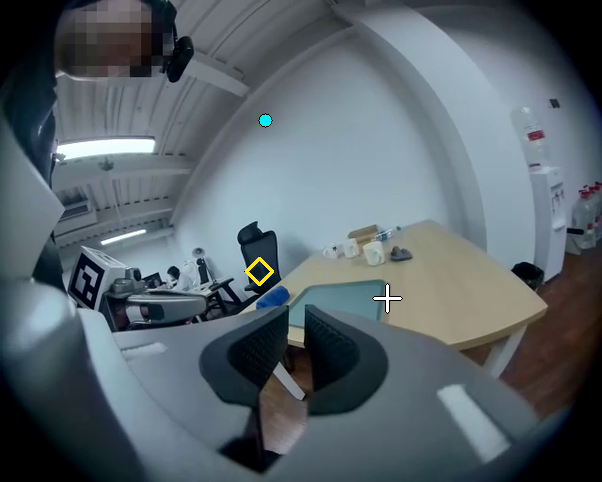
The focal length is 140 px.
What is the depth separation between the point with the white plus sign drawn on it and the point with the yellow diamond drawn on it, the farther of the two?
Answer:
0.93 m
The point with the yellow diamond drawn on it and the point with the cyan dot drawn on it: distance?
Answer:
1.61 m
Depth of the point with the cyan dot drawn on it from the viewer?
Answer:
1.27 m
